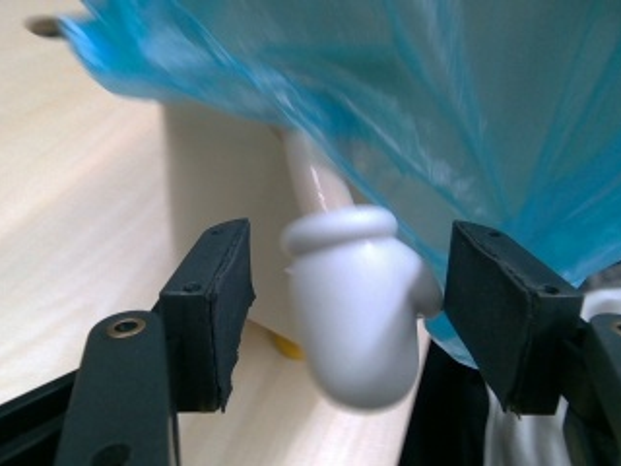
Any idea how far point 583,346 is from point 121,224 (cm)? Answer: 35.0 centimetres.
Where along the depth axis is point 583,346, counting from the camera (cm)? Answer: 6.9 centimetres.
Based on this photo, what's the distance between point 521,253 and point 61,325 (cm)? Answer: 30.2 centimetres.
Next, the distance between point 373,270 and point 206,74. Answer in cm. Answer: 9.5 centimetres.
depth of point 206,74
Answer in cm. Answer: 14.6 centimetres.
